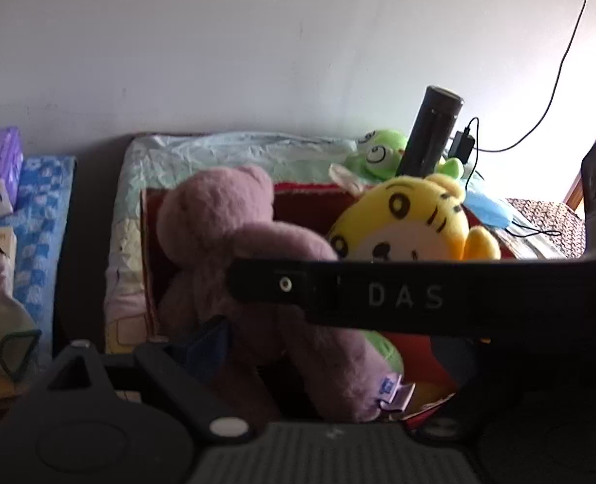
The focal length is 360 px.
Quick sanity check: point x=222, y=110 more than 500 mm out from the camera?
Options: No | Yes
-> Yes
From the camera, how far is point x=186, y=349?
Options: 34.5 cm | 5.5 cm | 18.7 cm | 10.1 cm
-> 10.1 cm
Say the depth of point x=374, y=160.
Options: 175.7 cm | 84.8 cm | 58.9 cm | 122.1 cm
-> 58.9 cm
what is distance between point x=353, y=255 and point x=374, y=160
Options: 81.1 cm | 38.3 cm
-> 38.3 cm
